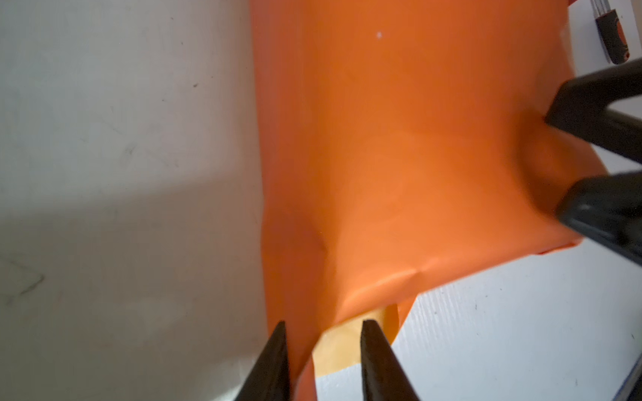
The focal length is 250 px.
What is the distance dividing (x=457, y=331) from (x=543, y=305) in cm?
11.2

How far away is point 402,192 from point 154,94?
111mm

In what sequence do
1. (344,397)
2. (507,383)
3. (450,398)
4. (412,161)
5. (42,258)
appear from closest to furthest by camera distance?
(412,161), (42,258), (344,397), (450,398), (507,383)

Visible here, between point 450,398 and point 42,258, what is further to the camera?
point 450,398

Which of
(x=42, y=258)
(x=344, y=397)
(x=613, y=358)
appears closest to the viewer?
(x=42, y=258)

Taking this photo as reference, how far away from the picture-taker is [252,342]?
120 millimetres

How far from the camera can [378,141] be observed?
0.06m

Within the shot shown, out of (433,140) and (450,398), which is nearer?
(433,140)

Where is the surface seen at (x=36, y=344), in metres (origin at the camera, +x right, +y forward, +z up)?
(-0.099, 0.093, -0.047)

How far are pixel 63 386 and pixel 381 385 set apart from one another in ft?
0.37

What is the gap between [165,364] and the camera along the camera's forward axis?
0.11 metres

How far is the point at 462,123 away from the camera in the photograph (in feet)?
0.22

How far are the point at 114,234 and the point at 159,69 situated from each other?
67 millimetres

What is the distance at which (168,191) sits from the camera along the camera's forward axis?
0.11 m

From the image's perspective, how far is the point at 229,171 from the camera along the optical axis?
0.391 ft

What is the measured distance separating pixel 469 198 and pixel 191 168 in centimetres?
10.9

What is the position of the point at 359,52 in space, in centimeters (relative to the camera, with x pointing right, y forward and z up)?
(0.9, 5.9, 3.3)

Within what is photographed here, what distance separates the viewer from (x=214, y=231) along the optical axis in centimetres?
11.6

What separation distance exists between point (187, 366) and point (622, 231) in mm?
157

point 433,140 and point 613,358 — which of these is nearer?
point 433,140

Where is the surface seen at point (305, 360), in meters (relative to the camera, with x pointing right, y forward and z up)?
(-0.004, 0.075, -0.043)

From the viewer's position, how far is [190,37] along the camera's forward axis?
11.6cm

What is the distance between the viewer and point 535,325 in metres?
0.21
